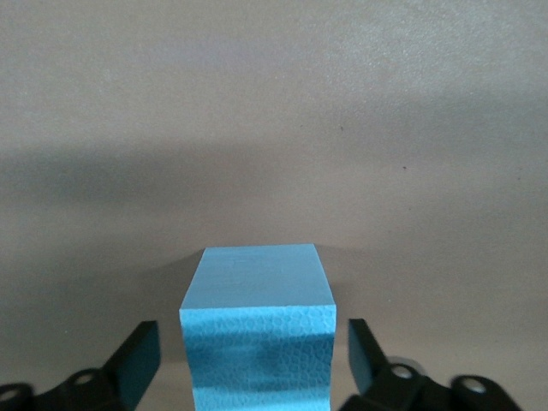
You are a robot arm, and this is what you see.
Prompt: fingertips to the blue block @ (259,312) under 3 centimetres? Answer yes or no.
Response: No.

